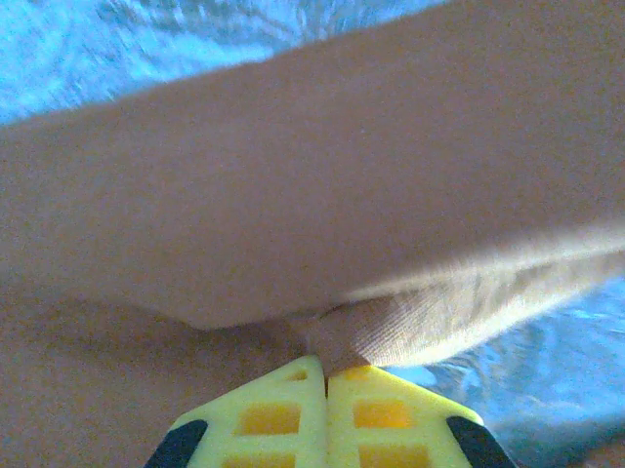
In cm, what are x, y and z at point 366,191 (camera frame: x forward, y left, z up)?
(15.0, -1.9, 1.7)

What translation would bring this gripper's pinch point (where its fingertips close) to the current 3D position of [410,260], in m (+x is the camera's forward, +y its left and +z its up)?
(0.042, -0.032, 0.026)

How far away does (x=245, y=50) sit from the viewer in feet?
0.618

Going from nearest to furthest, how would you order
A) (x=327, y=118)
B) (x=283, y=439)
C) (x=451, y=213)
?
(x=283, y=439), (x=451, y=213), (x=327, y=118)

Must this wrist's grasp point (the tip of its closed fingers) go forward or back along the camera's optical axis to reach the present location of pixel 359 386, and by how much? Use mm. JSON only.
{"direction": "back", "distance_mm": 19}

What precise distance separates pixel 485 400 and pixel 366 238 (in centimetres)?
8.4

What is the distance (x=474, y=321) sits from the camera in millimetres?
132

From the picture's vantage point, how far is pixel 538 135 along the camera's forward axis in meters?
0.149

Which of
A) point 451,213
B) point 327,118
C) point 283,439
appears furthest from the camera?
point 327,118

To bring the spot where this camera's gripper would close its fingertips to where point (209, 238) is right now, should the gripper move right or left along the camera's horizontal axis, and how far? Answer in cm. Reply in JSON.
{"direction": "left", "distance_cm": 4.5}

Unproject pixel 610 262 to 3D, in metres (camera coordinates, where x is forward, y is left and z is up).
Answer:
(0.149, -0.115, -0.011)

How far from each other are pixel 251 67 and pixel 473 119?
10.5cm

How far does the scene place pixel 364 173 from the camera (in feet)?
0.501

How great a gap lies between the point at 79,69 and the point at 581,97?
0.773 feet

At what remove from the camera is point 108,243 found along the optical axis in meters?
0.164

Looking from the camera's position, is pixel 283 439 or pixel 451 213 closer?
pixel 283 439

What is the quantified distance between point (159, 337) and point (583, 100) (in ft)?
0.651

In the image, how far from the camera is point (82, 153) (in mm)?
183

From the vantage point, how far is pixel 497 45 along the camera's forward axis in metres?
0.165

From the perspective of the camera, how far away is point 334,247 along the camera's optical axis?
14.5 cm

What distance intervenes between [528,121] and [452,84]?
34 millimetres

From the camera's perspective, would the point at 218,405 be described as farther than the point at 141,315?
No

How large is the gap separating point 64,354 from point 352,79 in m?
0.177

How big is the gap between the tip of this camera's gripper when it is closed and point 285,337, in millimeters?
59

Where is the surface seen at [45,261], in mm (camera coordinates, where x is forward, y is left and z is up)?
(166, 119, -12)

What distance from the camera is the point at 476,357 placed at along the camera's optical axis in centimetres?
15.8

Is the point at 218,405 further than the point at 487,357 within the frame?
No
